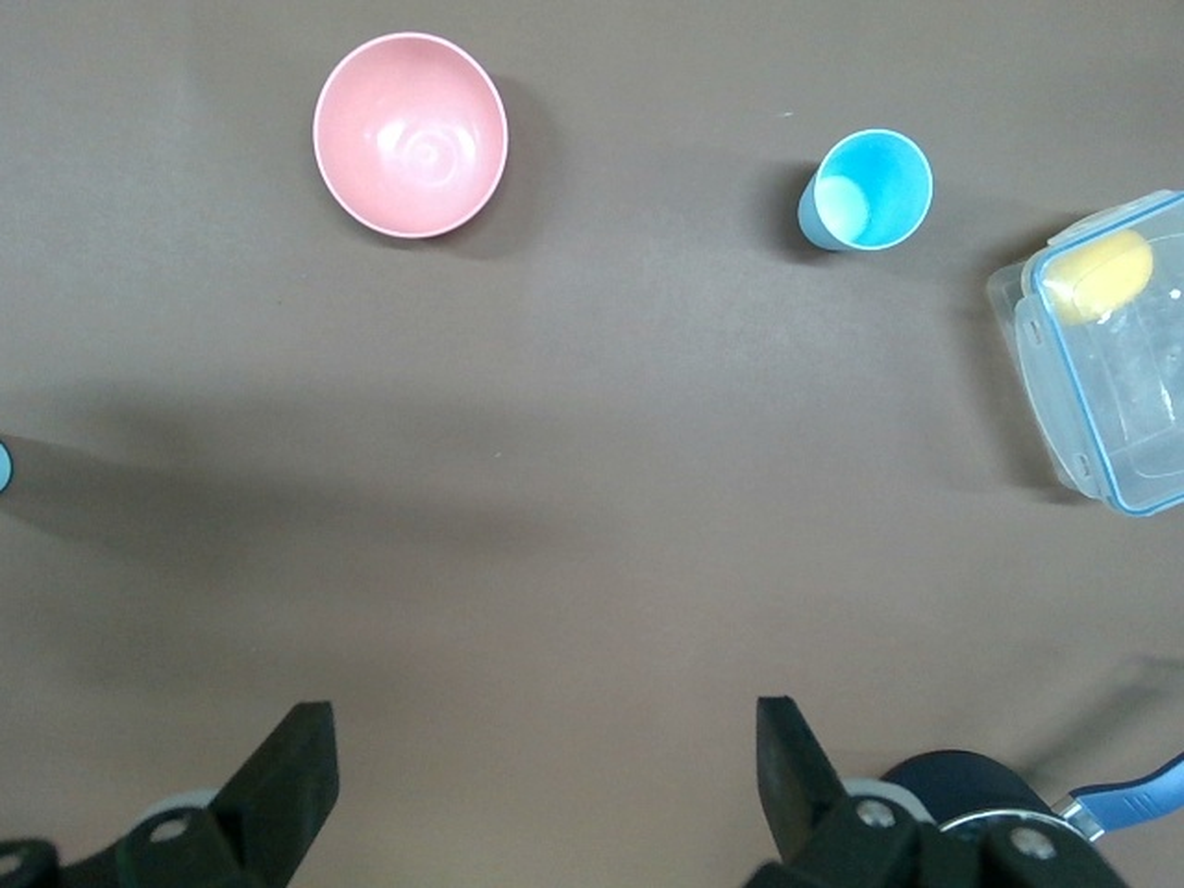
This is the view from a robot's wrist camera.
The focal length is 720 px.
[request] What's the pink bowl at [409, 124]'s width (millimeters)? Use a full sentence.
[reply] Side to side, the width of the pink bowl at [409, 124] is about 134 millimeters.
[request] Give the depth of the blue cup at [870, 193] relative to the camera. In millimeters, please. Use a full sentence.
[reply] The distance between the lens and the blue cup at [870, 193] is 534 millimeters.
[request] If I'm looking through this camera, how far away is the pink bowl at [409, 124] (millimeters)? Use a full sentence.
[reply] The camera is separated from the pink bowl at [409, 124] by 531 millimeters.
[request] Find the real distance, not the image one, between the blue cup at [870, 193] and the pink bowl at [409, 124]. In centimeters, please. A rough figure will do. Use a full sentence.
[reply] A string stretched from the blue cup at [870, 193] to the pink bowl at [409, 124] would measure 35 centimeters.
